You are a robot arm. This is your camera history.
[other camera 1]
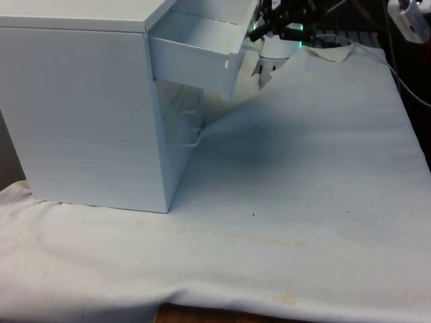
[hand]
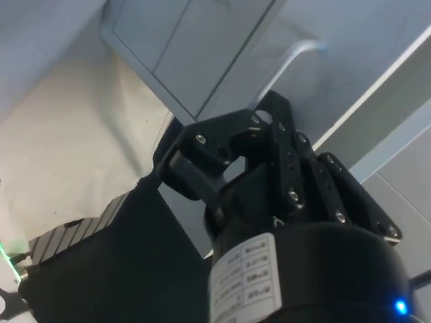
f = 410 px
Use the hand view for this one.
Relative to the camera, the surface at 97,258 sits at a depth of 110.3 centimetres.
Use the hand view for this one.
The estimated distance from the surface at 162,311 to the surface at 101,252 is 22.8 centimetres.
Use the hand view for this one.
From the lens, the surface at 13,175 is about 61.1 centimetres away.
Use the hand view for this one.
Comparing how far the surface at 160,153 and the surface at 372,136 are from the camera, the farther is the surface at 160,153.
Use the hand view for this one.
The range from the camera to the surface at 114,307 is 104.4 centimetres.
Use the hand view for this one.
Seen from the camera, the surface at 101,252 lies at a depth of 111.7 centimetres.
